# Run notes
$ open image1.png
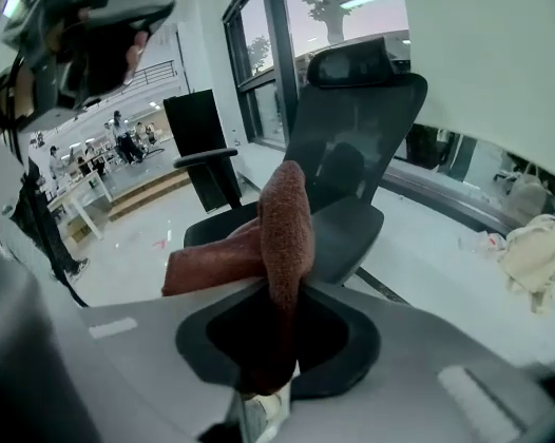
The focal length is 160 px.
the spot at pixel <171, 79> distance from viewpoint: 173.6 inches
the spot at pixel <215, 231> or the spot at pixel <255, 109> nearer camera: The spot at pixel <215, 231>
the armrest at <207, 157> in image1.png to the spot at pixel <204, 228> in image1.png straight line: 10.5 inches
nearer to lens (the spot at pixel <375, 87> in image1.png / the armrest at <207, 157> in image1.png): The spot at pixel <375, 87> in image1.png
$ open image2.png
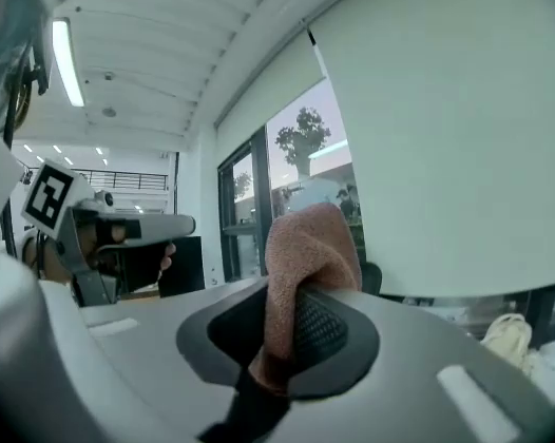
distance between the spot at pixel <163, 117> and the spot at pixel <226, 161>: 63.2 inches
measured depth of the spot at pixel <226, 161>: 71.5 inches
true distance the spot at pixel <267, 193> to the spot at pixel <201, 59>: 69.2 inches
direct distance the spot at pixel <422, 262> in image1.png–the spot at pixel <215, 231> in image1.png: 28.7 inches
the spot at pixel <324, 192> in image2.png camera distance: 34.6 inches
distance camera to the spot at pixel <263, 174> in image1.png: 50.3 inches
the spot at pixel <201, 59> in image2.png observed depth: 46.0 inches
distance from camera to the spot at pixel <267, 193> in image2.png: 54.4 inches
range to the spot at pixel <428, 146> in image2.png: 15.7 inches
